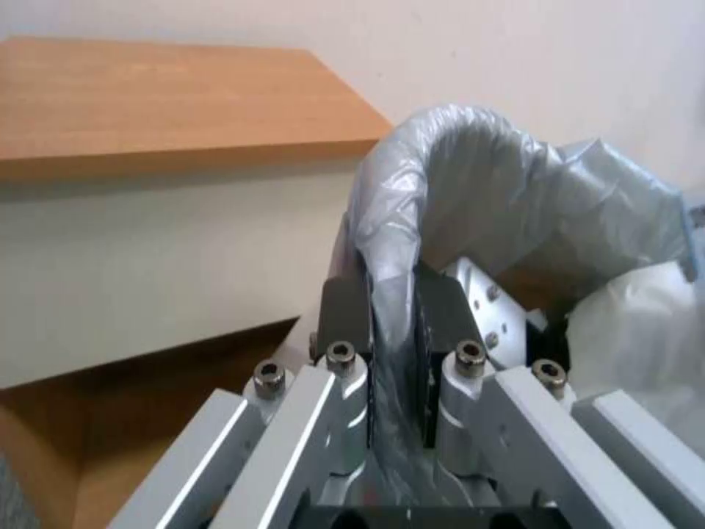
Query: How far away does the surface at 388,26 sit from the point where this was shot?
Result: 67.8 centimetres
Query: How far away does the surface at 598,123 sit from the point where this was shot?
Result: 105.5 centimetres
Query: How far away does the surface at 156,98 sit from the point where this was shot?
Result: 34.8 centimetres
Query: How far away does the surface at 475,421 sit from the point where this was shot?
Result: 8.7 centimetres
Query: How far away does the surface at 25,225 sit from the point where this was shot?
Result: 25.9 centimetres
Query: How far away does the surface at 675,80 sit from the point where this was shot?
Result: 112.3 centimetres
